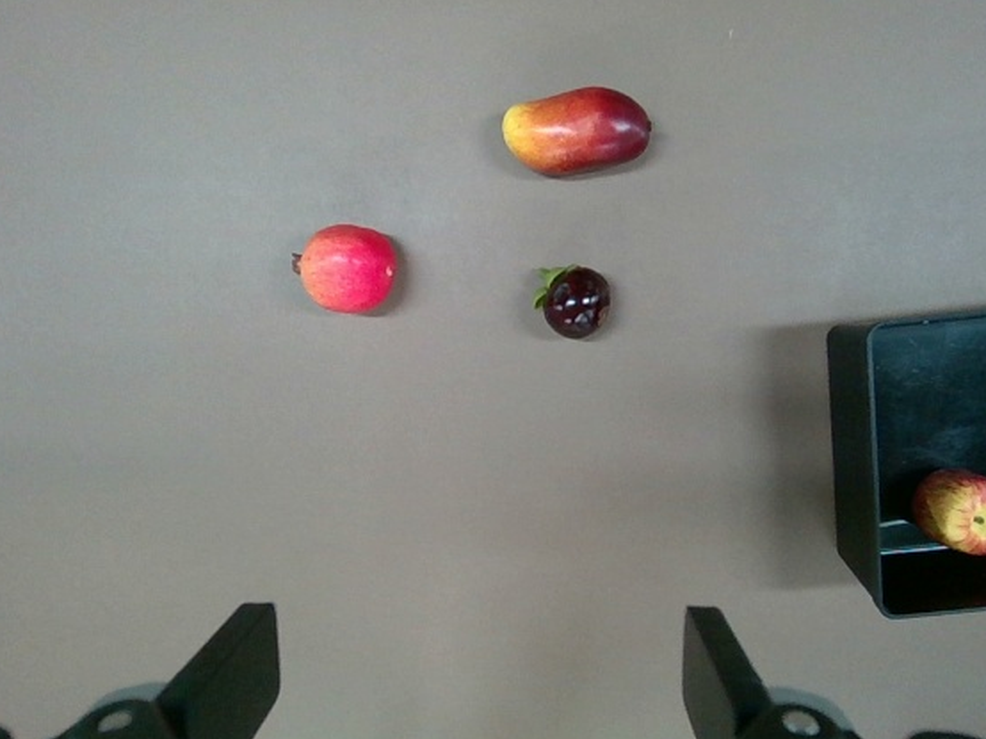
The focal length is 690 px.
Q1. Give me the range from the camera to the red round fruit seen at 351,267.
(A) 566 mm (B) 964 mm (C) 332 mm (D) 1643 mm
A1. A

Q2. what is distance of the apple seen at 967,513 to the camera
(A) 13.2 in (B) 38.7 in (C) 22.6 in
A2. C

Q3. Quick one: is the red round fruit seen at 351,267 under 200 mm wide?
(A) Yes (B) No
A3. A

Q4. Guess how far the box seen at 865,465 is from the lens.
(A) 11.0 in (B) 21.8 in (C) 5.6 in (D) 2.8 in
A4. B

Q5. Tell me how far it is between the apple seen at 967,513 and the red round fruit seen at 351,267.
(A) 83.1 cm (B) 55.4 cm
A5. B

